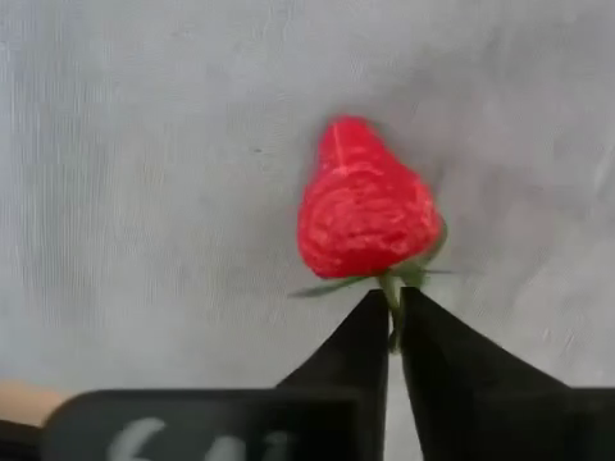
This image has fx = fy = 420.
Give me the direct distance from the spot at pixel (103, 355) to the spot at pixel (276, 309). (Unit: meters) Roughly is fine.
0.07

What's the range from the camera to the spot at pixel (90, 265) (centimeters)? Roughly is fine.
14

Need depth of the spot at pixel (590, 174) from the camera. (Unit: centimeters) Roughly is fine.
10

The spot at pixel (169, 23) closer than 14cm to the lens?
Yes

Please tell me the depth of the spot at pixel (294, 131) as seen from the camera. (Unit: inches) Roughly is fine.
4

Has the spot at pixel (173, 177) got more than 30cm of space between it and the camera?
No

